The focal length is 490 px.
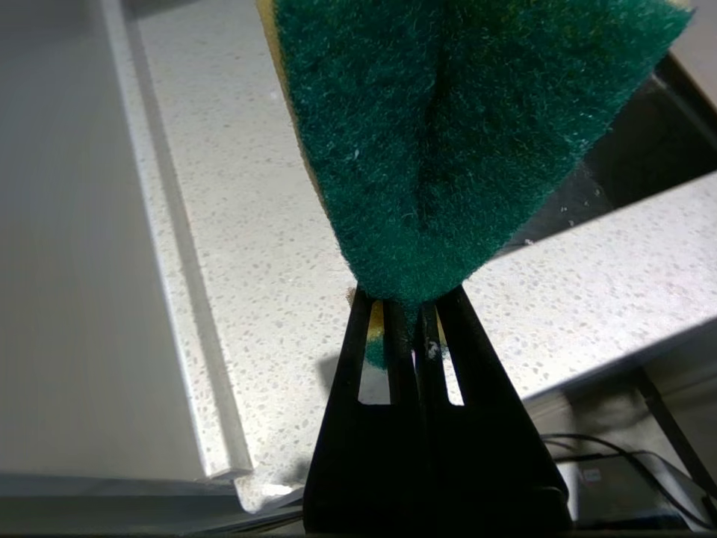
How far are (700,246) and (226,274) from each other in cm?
35.7

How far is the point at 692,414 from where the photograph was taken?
35.93 inches

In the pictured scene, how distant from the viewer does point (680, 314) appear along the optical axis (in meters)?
0.34

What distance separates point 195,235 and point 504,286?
243 millimetres

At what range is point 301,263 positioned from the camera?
1.209 ft

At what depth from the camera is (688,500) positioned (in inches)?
35.46

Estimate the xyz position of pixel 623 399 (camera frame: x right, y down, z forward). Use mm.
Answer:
(552, 271, 991)

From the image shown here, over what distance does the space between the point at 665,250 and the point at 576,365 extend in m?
0.12

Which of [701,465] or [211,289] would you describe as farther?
[701,465]

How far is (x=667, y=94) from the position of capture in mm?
450

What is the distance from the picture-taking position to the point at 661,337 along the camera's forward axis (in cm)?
33.1

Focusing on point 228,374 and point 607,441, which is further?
point 607,441

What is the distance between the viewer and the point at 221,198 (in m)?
0.40

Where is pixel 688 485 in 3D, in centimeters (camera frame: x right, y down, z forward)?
(64.1, 41.9, 91.5)

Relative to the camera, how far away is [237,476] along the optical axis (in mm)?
302

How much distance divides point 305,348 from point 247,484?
9.4cm

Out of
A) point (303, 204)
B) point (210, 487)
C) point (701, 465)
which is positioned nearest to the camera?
point (210, 487)
